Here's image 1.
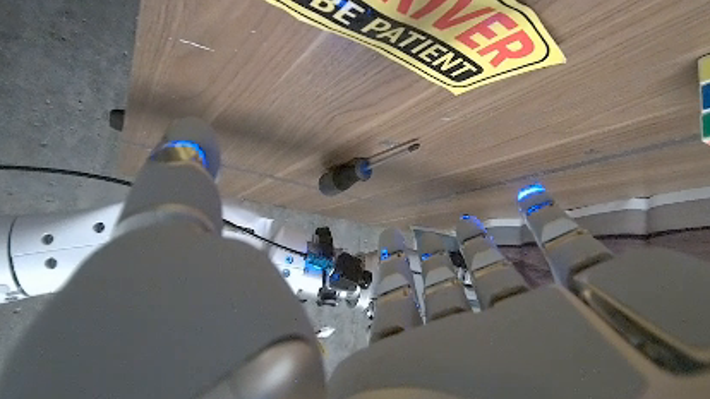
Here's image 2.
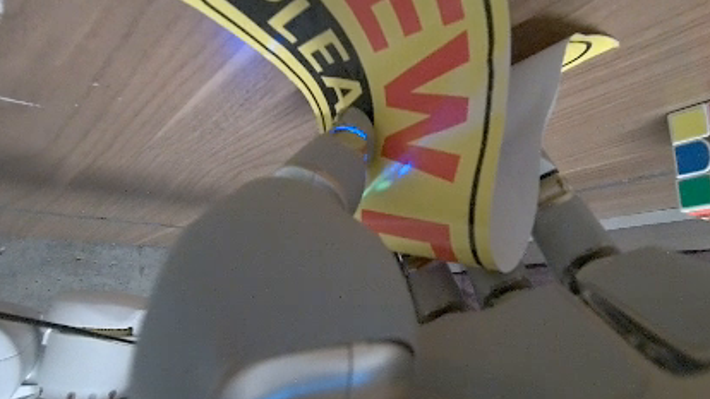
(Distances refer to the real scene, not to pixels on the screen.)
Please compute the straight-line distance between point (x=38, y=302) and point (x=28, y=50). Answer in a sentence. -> Taking depth into account, point (x=38, y=302) and point (x=28, y=50) are 0.627 meters apart.
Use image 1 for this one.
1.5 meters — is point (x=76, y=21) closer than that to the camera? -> Yes
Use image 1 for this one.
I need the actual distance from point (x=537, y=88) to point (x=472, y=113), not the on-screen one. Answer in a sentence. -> The Euclidean distance from point (x=537, y=88) to point (x=472, y=113) measures 0.066 meters.
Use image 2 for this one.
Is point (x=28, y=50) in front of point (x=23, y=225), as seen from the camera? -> Yes
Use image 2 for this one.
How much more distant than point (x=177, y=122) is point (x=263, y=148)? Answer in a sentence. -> Taking point (x=177, y=122) as the reference, point (x=263, y=148) is farther away by 0.038 meters.
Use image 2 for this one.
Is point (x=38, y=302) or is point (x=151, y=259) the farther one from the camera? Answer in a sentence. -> As for point (x=38, y=302) and point (x=151, y=259), the farther away is point (x=151, y=259).
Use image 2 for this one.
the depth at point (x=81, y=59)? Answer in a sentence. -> Seen from the camera, point (x=81, y=59) lies at a depth of 0.178 meters.
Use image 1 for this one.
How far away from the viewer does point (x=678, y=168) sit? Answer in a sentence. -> Point (x=678, y=168) has a depth from the camera of 0.434 meters.
